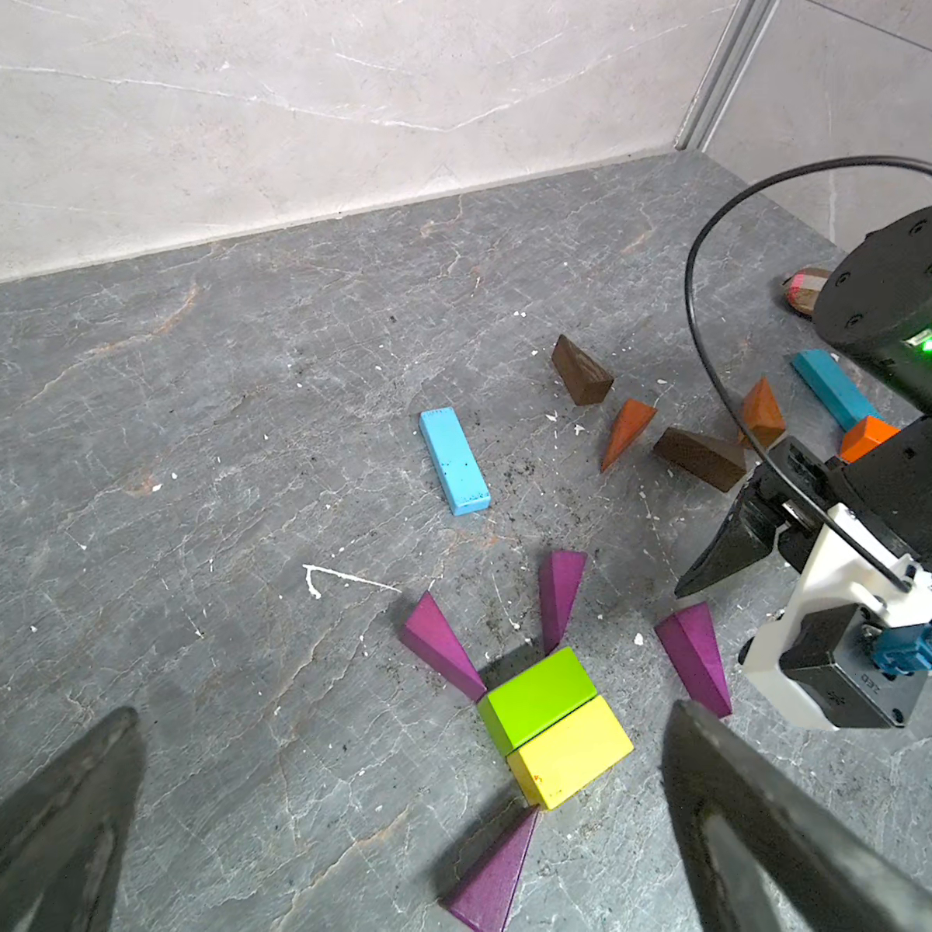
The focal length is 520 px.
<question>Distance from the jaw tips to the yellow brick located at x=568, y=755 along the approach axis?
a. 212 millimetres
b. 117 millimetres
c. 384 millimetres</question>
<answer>b</answer>
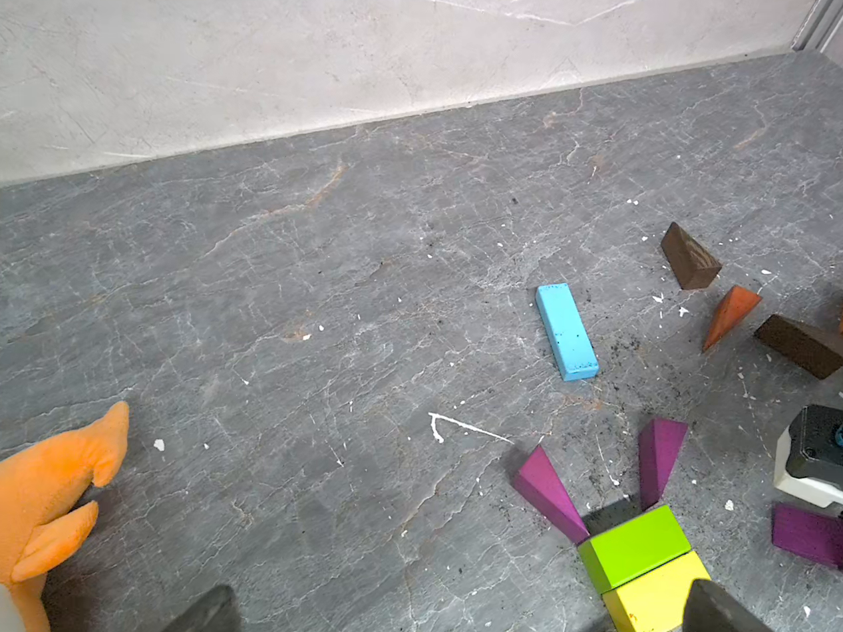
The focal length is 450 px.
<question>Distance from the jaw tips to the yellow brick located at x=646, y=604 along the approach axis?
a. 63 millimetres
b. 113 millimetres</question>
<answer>b</answer>
